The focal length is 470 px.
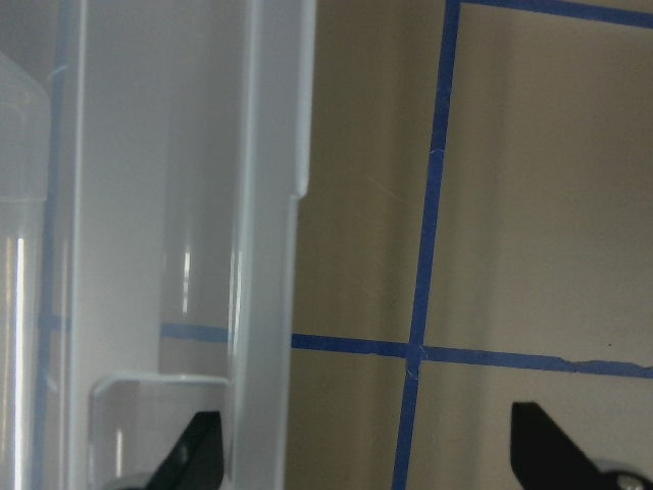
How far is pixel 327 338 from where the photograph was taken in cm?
31.7

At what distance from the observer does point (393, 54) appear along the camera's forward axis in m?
0.31

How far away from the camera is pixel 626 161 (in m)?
0.32

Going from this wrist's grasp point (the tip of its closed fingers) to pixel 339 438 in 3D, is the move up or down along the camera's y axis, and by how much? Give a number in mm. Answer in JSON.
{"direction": "down", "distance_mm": 74}

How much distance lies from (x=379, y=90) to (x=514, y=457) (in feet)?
0.77

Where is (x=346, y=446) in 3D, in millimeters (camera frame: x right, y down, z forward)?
(12, 137, 323)

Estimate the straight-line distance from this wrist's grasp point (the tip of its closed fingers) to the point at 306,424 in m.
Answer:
0.17

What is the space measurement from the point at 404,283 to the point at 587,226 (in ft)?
0.43

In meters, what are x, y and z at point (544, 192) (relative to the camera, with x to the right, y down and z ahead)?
(0.145, -0.035, 0.319)

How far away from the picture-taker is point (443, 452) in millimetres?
327

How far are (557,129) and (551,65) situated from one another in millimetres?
42

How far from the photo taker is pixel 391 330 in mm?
319

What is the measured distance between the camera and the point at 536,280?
323 millimetres

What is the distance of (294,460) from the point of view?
32.1 centimetres

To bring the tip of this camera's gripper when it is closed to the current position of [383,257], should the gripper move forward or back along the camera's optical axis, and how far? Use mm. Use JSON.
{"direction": "forward", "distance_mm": 155}

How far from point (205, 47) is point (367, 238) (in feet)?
0.52

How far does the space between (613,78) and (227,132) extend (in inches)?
10.21

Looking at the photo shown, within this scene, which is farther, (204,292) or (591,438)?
(591,438)

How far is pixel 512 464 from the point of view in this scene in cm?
14.6

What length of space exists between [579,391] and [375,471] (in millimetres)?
152

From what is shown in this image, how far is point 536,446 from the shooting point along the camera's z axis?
0.417ft

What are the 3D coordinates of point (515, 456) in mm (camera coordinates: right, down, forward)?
(56, 64, 142)

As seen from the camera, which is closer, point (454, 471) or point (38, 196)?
point (38, 196)

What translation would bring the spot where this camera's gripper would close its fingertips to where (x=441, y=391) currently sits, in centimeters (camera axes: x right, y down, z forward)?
(6.5, 4.2, 16.4)
